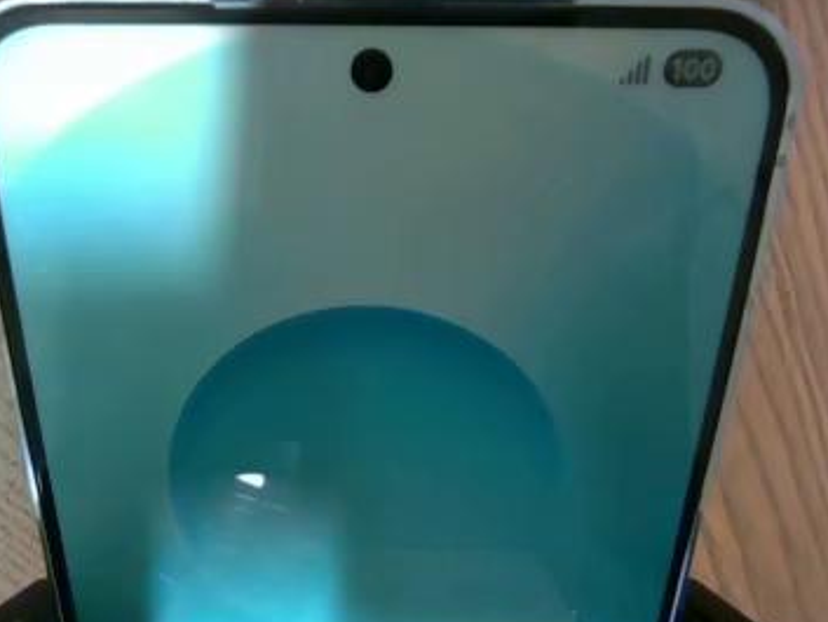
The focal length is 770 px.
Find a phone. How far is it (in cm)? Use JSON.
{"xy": [376, 217], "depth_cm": 6.8}
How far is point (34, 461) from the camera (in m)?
0.08
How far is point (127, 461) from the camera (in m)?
0.08
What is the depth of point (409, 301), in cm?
7.1
